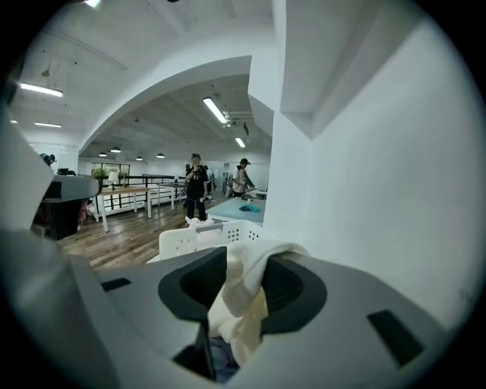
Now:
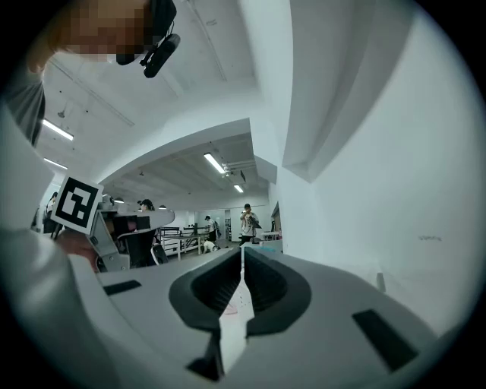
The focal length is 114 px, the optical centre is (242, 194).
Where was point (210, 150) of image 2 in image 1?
[211, 95]
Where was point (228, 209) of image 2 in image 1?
[228, 162]
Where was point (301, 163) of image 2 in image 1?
[304, 114]
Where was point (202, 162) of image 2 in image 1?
[202, 108]
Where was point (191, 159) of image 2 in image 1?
[190, 105]
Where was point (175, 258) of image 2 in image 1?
[168, 206]
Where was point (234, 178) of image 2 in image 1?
[236, 129]
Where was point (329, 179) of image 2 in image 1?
[336, 135]
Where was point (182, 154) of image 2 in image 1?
[181, 98]
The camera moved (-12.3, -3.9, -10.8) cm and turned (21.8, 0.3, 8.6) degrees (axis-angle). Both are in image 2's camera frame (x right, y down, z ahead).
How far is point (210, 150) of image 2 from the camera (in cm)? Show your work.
Same point in image 1: (211, 95)
Lens distortion: too large to triangulate
Depth ≈ 286.8 cm
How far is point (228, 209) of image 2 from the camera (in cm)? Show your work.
Same point in image 1: (228, 162)
Lens distortion: small
With the camera's turn undone = (228, 162) rotated by (-21.8, -0.3, -8.6) degrees = (227, 208)
Parallax in x = 227 - 228 = -1 px, too small to triangulate
Depth ≈ 539.3 cm
